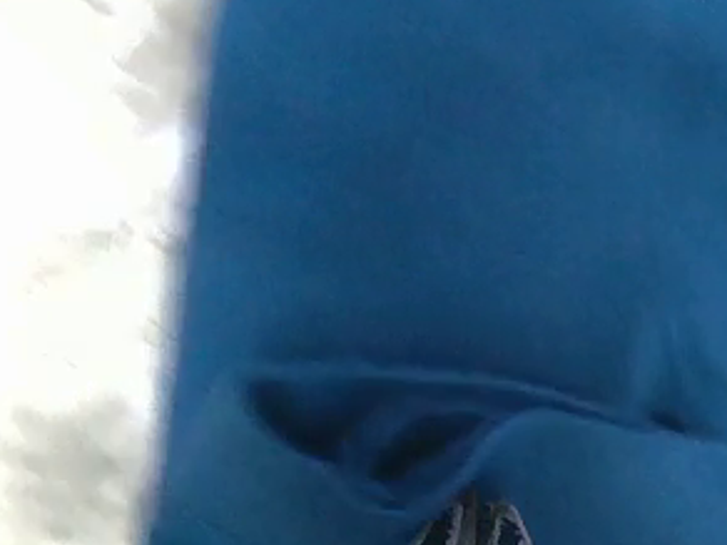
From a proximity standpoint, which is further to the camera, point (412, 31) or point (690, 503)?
point (690, 503)

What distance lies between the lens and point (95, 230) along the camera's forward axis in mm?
141

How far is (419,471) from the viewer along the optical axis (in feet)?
0.49

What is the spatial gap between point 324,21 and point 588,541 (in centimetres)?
9.2

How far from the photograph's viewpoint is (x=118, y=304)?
0.471 feet

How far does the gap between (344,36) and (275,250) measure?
31mm

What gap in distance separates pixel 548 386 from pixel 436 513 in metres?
0.03

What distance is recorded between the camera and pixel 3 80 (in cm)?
13.5

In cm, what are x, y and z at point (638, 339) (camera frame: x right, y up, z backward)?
(4.5, -1.1, -15.4)

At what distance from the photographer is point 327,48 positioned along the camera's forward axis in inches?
5.45

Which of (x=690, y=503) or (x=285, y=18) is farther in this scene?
(x=690, y=503)

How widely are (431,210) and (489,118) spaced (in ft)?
0.05

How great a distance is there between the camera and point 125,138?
5.48 inches

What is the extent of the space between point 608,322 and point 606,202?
0.02m

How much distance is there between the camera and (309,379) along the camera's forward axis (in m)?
0.14

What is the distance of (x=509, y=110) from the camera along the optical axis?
0.14 meters

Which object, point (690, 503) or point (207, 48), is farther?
point (690, 503)

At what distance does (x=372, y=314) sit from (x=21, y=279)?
48 millimetres

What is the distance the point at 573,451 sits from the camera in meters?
0.15

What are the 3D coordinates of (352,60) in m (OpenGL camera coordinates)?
(-0.001, 0.028, -0.139)

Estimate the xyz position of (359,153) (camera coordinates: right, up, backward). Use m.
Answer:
(0.000, 0.016, -0.142)
